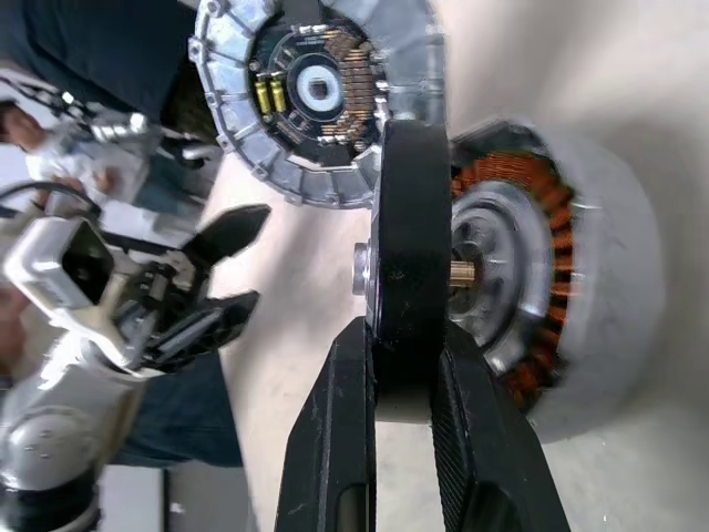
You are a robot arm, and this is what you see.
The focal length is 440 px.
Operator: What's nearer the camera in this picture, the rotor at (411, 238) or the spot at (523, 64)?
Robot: It's the rotor at (411, 238).
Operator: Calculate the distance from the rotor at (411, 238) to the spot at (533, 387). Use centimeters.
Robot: Approximately 5.5 centimeters.
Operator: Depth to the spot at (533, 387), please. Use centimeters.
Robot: It's roughly 10.3 centimeters from the lens.
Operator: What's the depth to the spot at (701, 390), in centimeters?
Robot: It's 10.2 centimeters away.
